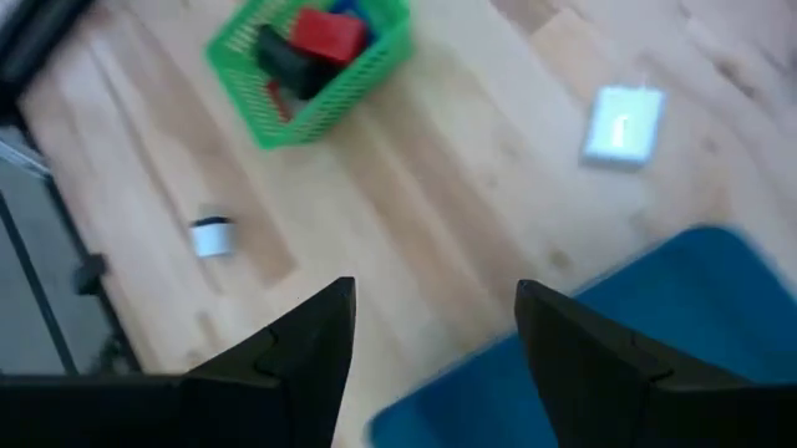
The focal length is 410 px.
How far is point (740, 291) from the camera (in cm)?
22.4
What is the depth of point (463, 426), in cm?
30.8
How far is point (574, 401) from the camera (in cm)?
7.7
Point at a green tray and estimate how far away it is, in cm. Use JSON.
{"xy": [231, 56], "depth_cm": 34.3}
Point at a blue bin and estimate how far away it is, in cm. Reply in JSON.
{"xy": [699, 294], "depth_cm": 25.7}
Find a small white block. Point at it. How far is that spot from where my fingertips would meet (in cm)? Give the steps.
Where the fingertips would meet: at (437, 294), depth ≈ 10.9 cm
Small white block: at (627, 113), depth ≈ 25.2 cm
Forward = object depth - fingertip depth = 25.2 - 10.9 = 14.3 cm
Right of the fingertips ≈ 13.3 cm
Down from the fingertips ≈ -8.9 cm
Straight-line distance = √(forward² + right² + down²) = √(14.3² + 13.3² + (-8.9)²) = 21.5 cm
